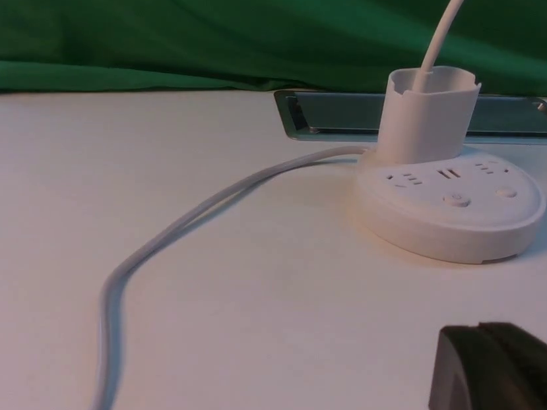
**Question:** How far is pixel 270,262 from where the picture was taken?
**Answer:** Approximately 15.4 in

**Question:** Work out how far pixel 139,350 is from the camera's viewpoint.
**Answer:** Approximately 12.5 in

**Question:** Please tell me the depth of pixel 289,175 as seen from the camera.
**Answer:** Approximately 19.2 in

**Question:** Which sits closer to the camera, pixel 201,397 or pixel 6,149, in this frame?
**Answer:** Pixel 201,397

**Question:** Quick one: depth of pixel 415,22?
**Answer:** Approximately 25.1 in

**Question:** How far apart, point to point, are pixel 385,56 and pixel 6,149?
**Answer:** Approximately 15.2 in

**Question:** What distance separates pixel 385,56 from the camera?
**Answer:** Approximately 25.2 in

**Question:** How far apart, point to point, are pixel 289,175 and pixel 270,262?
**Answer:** Approximately 4.6 in

